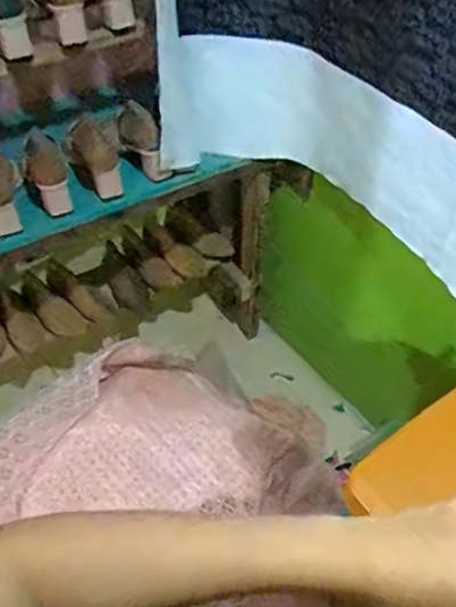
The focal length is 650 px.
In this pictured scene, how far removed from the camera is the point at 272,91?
129.6cm

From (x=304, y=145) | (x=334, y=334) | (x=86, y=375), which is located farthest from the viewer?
(x=334, y=334)

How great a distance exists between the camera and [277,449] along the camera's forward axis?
1014 millimetres

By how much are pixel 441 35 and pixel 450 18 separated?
0.099 feet

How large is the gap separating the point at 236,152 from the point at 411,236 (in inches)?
15.50

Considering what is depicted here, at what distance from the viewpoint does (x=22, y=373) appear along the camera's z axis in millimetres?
1638

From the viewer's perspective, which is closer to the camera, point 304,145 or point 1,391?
point 304,145

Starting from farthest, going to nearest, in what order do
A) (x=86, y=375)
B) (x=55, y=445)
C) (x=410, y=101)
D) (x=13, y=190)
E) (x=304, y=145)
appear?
(x=304, y=145), (x=13, y=190), (x=410, y=101), (x=86, y=375), (x=55, y=445)

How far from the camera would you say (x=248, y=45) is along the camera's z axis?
123.7 centimetres

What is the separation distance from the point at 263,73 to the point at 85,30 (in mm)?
333

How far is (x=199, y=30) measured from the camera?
118.1 cm

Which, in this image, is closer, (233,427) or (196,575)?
(196,575)

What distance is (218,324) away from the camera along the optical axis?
1.785 m

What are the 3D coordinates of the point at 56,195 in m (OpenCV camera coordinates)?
(-0.304, -0.188, 1.171)

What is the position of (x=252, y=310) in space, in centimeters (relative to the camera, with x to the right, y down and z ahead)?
(6.5, 2.4, 169.4)

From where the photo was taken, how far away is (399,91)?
108.7 cm

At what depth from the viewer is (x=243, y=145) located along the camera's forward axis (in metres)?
1.326

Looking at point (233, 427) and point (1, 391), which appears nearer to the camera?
point (233, 427)

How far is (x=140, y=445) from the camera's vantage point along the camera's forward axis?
2.857ft

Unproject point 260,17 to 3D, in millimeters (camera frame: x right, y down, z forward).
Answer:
(59, -510, 1212)

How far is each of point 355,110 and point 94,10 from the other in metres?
0.529

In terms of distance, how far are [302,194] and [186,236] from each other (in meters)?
0.330

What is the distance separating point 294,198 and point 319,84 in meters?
0.260
